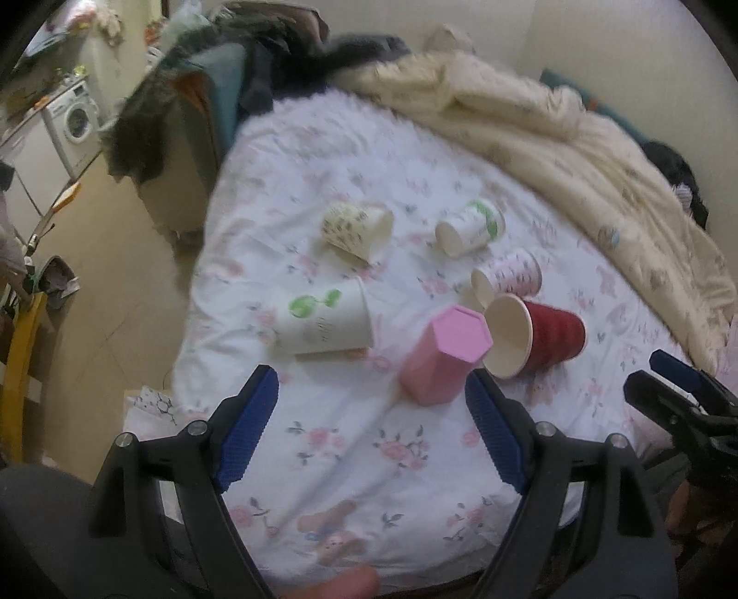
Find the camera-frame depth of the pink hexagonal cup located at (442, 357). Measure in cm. The pink hexagonal cup located at (442, 357) sits about 19.9 cm away.
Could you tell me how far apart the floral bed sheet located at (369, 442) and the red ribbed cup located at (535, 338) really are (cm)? Around 17.8 cm.
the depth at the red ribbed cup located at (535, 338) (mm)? About 228 mm from the camera.
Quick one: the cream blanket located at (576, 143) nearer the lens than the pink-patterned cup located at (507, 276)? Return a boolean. false
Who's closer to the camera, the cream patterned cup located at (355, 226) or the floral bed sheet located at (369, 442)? It's the floral bed sheet.
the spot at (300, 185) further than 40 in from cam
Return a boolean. false
